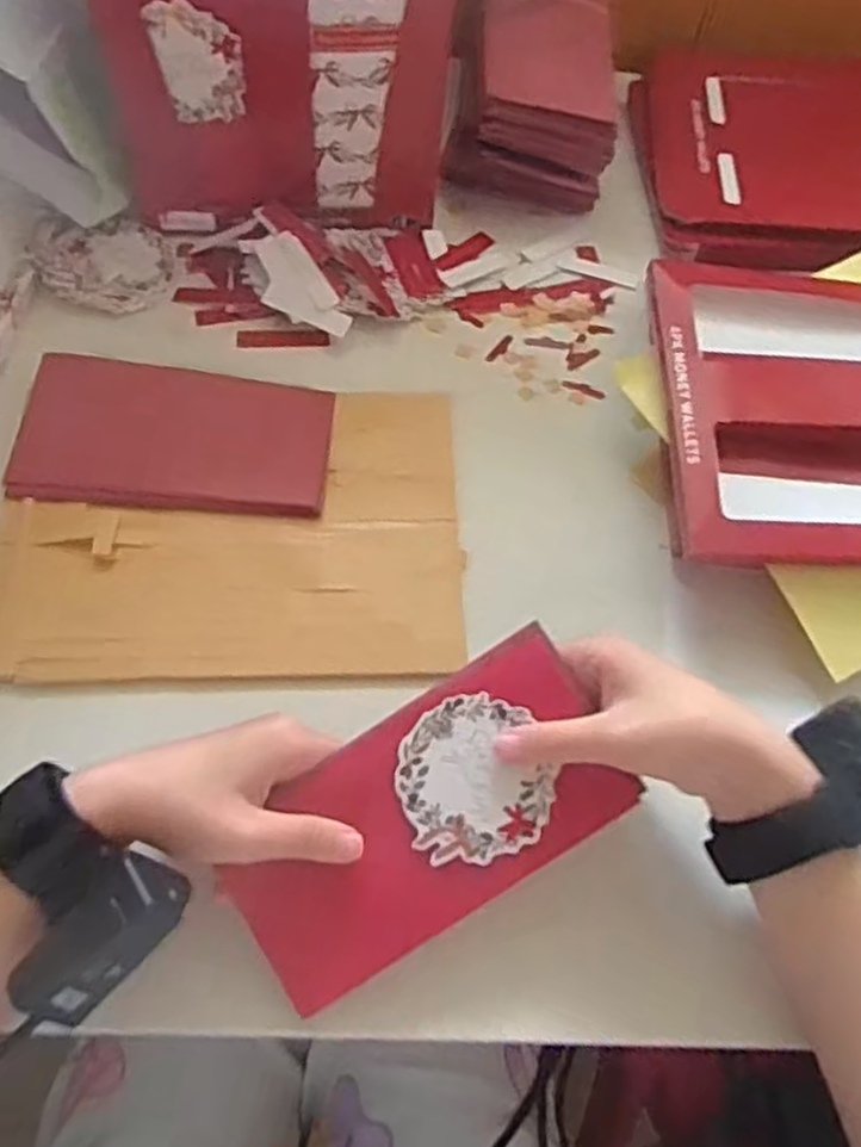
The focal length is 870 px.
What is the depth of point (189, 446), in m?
0.512
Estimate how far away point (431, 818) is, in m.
0.380
